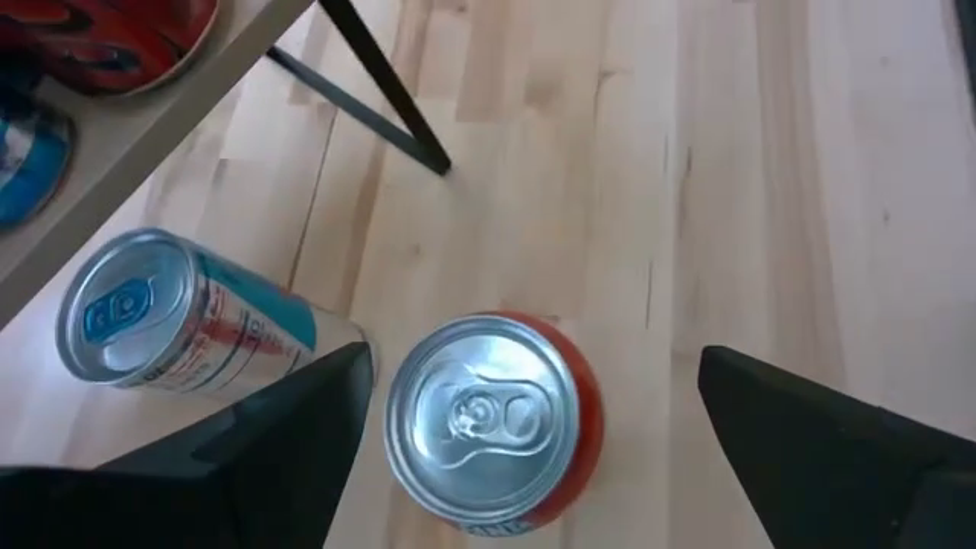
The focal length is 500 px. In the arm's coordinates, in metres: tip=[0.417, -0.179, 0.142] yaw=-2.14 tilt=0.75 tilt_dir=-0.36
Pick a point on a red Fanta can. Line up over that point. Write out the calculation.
Red Fanta can: pixel (491, 424)
Where the gripper would land: (545, 380)
Offset right in the image ≈ -0.015 m
Offset up in the image ≈ -0.011 m
Image right, in the arm's axes = (cos(yaw), sin(yaw)) = (cos(-2.14), sin(-2.14)) = (-0.539, -0.842)
Image up, in the arm's axes = (-sin(yaw), cos(yaw)) = (0.842, -0.539)
Move = offset right × image right + offset up × image up = -0.015 × (-0.539, -0.842) + (-0.011) × (0.842, -0.539) = (-0.001, 0.019) m
Goal = tip + move = (0.417, -0.179) + (-0.001, 0.019) = (0.416, -0.160) m
Length of the move = √((-0.001)² + 0.019²) = 0.019 m
Lined up to begin with (within 0.02 m)? 0.019 < 0.02, so yes
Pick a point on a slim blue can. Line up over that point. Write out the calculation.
Slim blue can: pixel (170, 317)
Where the gripper would land: (545, 380)
Offset right in the image ≈ -0.113 m
Offset up in the image ≈ 0.020 m
Image right, in the arm's axes = (cos(yaw), sin(yaw)) = (cos(-2.14), sin(-2.14)) = (-0.539, -0.842)
Image up, in the arm's axes = (-sin(yaw), cos(yaw)) = (0.842, -0.539)
Move = offset right × image right + offset up × image up = -0.113 × (-0.539, -0.842) + 0.020 × (0.842, -0.539) = (0.078, 0.084) m
Goal = tip + move = (0.417, -0.179) + (0.078, 0.084) = (0.495, -0.095) m
Length of the move = √(0.078² + 0.084²) = 0.115 m
Lined up to begin with (within 0.02 m)? 0.115 ≥ 0.02, so no
